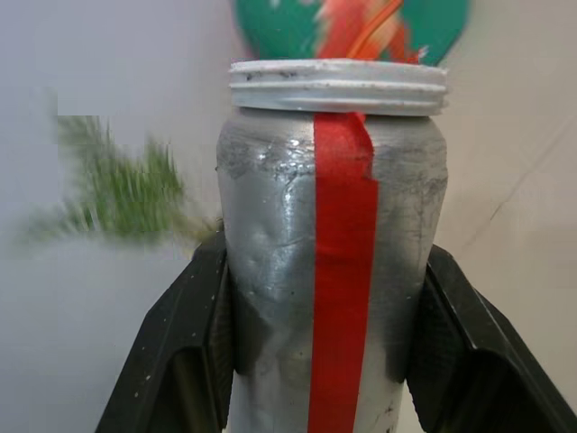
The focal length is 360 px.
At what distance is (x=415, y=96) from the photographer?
0.06 m

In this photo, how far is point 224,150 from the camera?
67 mm

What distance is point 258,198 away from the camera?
0.202 ft

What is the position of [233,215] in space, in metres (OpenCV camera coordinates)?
(-0.010, -0.001, 0.067)

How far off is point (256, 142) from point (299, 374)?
45 mm

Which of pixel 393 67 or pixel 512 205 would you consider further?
pixel 512 205

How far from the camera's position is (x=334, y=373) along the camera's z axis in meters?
0.07

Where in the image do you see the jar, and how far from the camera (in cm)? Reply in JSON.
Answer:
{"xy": [334, 179], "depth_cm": 5.8}

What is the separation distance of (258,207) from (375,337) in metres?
0.03

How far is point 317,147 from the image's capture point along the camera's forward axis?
0.06 m

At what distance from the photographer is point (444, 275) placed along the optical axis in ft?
0.23

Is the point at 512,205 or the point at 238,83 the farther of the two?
the point at 512,205

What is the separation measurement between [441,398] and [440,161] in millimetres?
43

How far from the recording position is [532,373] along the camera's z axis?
58mm

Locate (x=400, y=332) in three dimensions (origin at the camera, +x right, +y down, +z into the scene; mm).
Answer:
(22, 23, 70)

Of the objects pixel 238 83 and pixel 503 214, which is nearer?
pixel 238 83

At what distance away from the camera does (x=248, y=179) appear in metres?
0.06

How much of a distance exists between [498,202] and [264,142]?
29.5cm
